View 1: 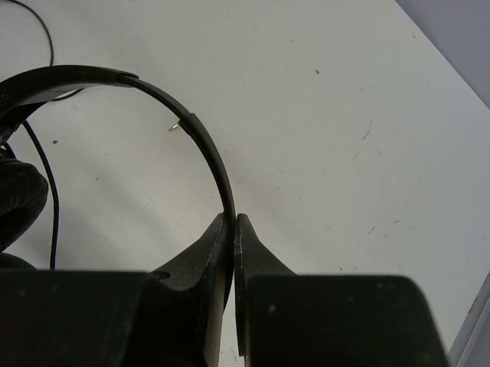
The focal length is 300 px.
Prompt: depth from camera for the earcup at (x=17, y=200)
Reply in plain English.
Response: From where the picture was taken, the earcup at (x=17, y=200) is about 14.3 centimetres away.

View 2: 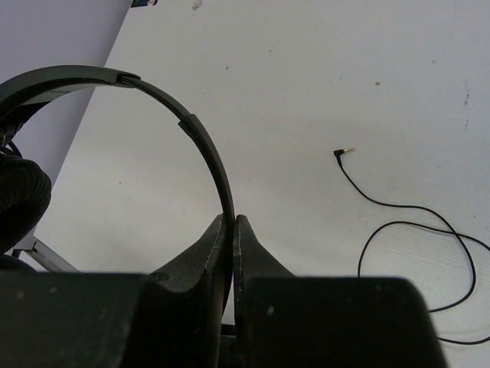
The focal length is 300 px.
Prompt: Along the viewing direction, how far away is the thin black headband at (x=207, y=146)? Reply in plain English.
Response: The thin black headband at (x=207, y=146) has a depth from the camera of 12.4 centimetres.

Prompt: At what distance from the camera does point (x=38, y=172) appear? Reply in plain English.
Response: The distance from the camera to point (x=38, y=172) is 15.5 centimetres.

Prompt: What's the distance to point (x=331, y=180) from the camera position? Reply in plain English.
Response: The distance from the camera to point (x=331, y=180) is 42.9 centimetres.

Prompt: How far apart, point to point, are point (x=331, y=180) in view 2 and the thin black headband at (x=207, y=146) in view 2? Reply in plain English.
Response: The estimated distance from the thin black headband at (x=207, y=146) in view 2 to point (x=331, y=180) in view 2 is 33.5 centimetres.

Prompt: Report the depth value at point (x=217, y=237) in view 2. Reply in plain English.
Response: The camera is separated from point (x=217, y=237) in view 2 by 11.1 centimetres.

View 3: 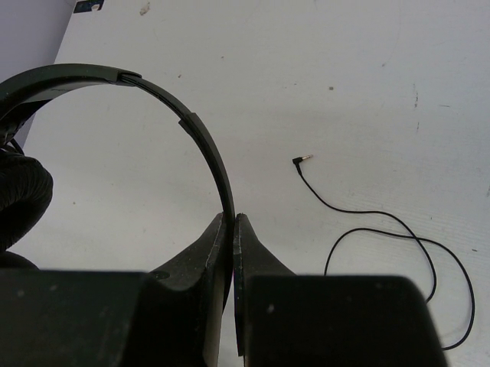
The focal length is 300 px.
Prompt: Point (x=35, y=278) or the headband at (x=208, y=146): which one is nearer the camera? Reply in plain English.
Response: In this photo, of point (x=35, y=278) and the headband at (x=208, y=146), the one closer to the camera is point (x=35, y=278).

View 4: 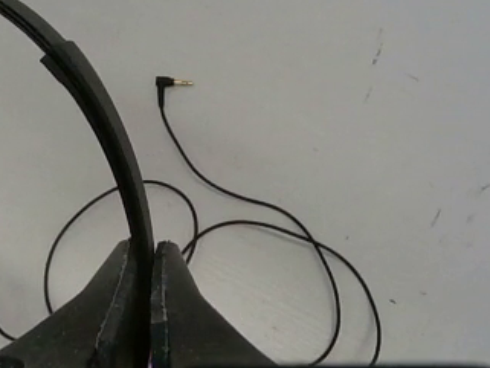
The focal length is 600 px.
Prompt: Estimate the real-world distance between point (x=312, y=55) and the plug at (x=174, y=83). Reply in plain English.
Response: The distance separating point (x=312, y=55) and the plug at (x=174, y=83) is roughly 10.9 centimetres.

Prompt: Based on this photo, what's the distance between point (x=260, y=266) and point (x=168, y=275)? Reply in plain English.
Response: Going straight from point (x=260, y=266) to point (x=168, y=275) covers 30.5 centimetres.

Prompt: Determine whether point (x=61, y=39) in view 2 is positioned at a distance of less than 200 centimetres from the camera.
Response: Yep

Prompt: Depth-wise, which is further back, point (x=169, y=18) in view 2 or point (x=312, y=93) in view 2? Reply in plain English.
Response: Out of point (x=169, y=18) in view 2 and point (x=312, y=93) in view 2, the one further from the camera is point (x=169, y=18) in view 2.

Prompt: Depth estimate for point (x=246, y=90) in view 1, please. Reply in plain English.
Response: Point (x=246, y=90) in view 1 lies at roughly 38.1 centimetres from the camera.

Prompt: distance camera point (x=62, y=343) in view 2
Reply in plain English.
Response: The distance between the lens and point (x=62, y=343) in view 2 is 3.0 centimetres.

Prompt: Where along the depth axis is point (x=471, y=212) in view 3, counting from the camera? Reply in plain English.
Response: Measured from the camera, point (x=471, y=212) in view 3 is 32.8 centimetres away.

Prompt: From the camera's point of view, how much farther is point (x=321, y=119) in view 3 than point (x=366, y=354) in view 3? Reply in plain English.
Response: Seen from the camera, point (x=321, y=119) in view 3 lies further off than point (x=366, y=354) in view 3 by about 39.7 centimetres.

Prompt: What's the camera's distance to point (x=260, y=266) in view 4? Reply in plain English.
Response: The camera is separated from point (x=260, y=266) in view 4 by 41.7 centimetres.

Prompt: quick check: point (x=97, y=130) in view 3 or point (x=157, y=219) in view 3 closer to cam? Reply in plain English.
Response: Between point (x=97, y=130) in view 3 and point (x=157, y=219) in view 3, the one that comes first in depth is point (x=157, y=219) in view 3.

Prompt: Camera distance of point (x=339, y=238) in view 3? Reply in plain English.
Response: In camera coordinates, point (x=339, y=238) in view 3 has a depth of 37.7 centimetres.

